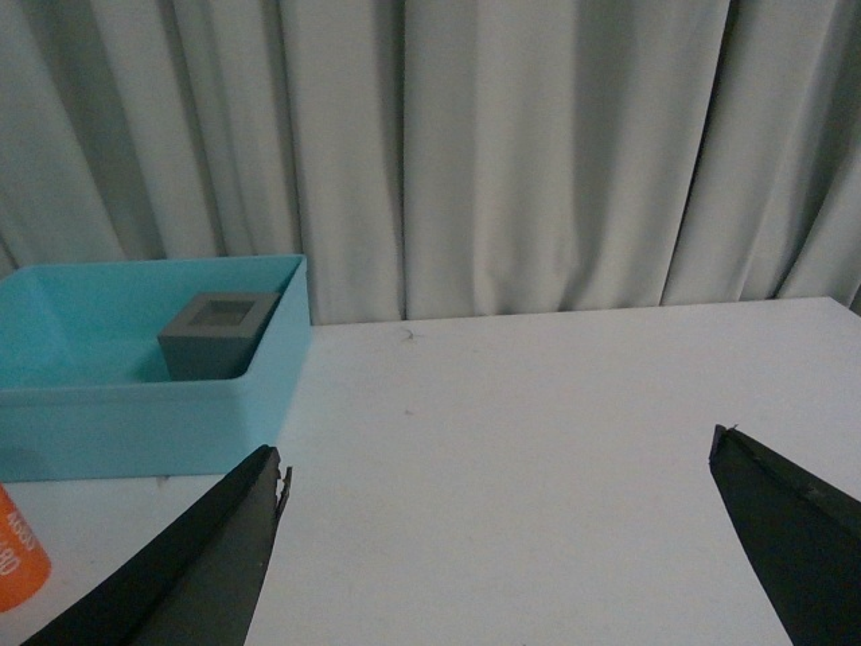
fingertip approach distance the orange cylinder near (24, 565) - 147 mm.
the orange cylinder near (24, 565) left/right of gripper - Left.
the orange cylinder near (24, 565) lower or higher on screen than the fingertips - Lower.
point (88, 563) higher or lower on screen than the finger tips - Lower.
